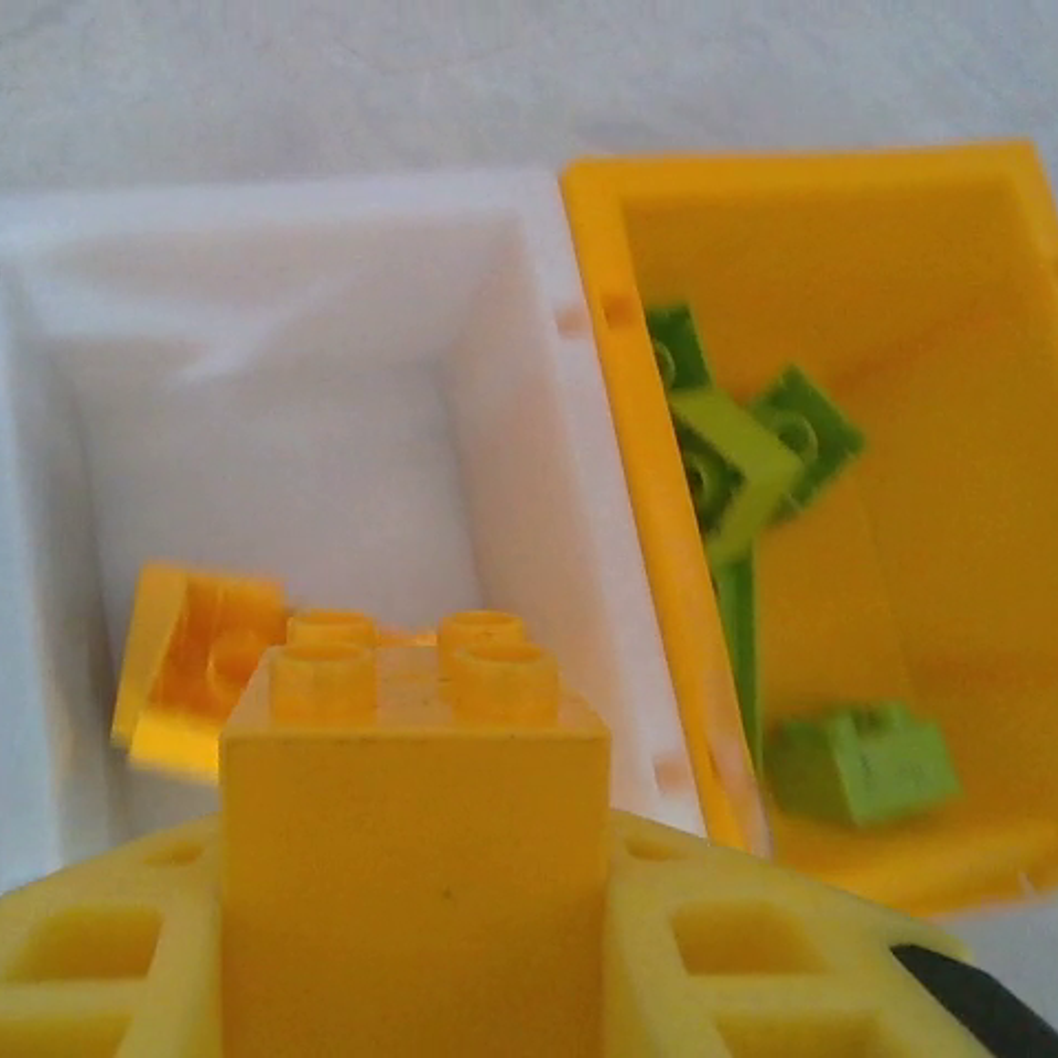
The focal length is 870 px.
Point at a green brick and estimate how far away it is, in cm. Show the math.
Location: (860, 765)
Edge pixels: (843, 709), (874, 824)
Size in pixels = sqrt((874 - 843)**2 + (824 - 709)**2) = 119 px
Actual size ~ 2.8 cm
Distance from the camera = focal length * actual size / size in pixels = 870 * 2.8 / 119 = 20.5 cm
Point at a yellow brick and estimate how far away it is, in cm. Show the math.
Location: (413, 871)
Edge pixels: (225, 850), (605, 850)
Size in pixels = 605 - 225 = 380 px
Actual size ~ 3.1 cm
Distance from the camera = focal length * actual size / size in pixels = 870 * 3.1 / 380 = 7.1 cm
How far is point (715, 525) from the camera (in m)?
0.211
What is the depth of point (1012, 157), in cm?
19.9
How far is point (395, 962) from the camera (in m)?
0.071
